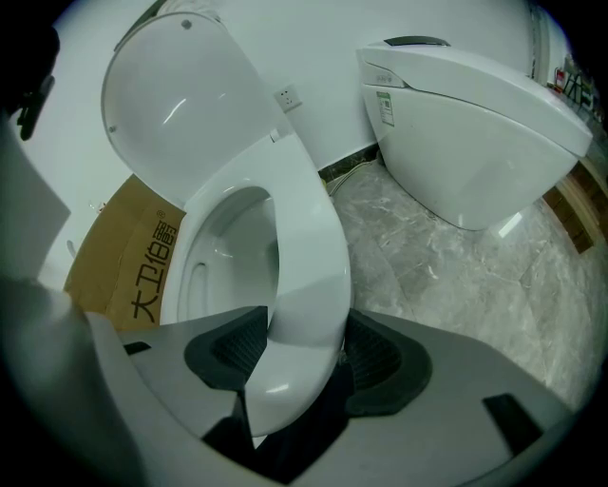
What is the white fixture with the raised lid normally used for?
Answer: Going to the bathroom
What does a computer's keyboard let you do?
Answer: Type text and commands
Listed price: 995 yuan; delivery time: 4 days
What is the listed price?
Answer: 995 yuan
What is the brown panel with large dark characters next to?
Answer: The open toilet
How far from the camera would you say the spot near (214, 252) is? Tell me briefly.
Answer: About 0.333m.
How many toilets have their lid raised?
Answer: One
